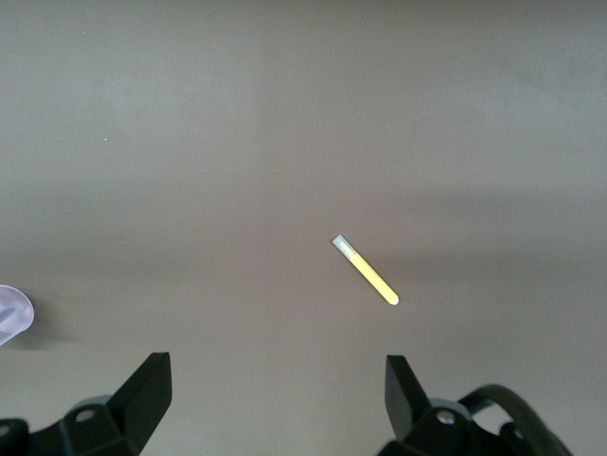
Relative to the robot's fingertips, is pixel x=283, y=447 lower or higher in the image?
lower
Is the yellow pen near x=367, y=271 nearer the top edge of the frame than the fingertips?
yes
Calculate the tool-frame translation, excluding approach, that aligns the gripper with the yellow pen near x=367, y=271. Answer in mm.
right 102 mm and down 41 mm
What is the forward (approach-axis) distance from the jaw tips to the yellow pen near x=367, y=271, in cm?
35.6 cm
